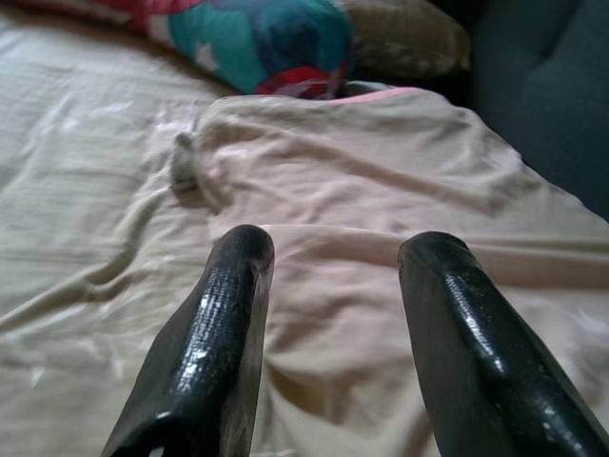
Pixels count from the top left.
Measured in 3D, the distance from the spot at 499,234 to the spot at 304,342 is 20.4 cm.
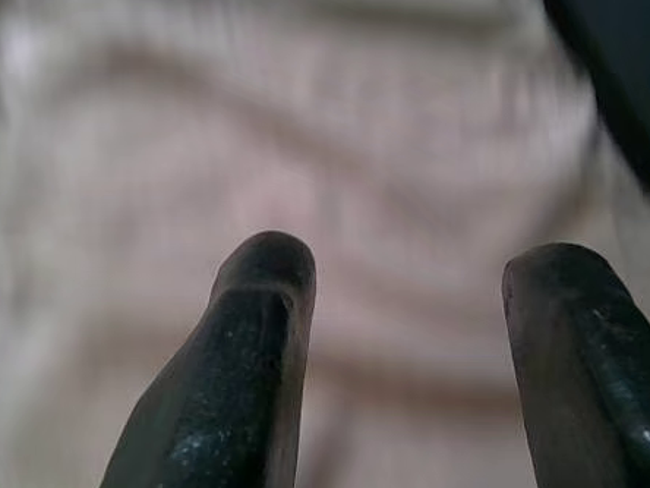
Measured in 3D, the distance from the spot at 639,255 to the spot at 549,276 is 27.8 cm.
